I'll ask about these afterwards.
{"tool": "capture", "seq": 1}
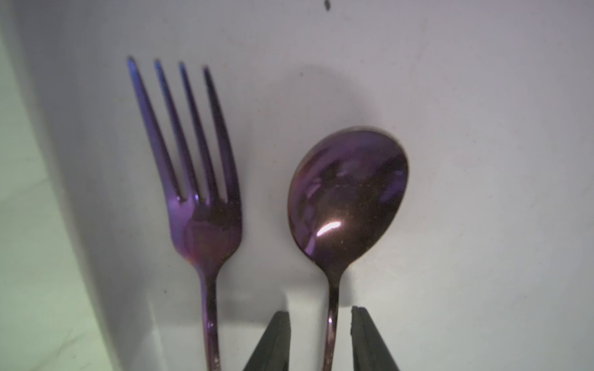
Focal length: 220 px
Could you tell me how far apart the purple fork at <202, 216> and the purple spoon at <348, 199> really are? 4.9 centimeters
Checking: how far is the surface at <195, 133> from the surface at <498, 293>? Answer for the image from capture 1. 15.9 centimeters
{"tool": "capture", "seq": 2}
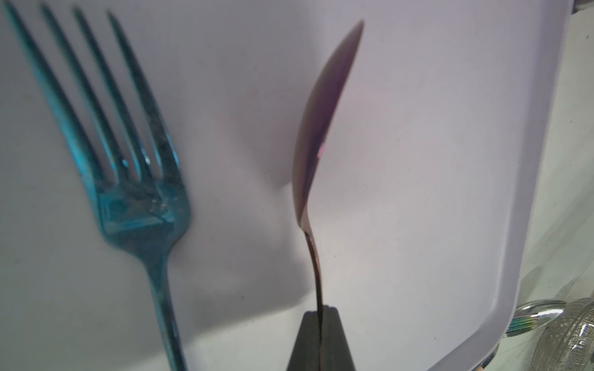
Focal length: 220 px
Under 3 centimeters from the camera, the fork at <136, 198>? no
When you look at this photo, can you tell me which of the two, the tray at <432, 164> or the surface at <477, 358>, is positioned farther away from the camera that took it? the surface at <477, 358>
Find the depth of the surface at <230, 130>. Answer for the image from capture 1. 7.4 centimeters
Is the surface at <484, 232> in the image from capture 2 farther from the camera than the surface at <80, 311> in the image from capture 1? yes
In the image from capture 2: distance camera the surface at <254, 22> 6.8 centimeters
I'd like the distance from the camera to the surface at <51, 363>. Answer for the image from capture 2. 6.9 centimeters
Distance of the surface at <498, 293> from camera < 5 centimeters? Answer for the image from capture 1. no
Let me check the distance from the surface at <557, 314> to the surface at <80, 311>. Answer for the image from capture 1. 23.8 centimeters
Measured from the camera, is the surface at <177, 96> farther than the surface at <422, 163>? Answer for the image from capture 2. no
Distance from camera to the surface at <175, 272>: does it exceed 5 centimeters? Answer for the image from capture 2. yes
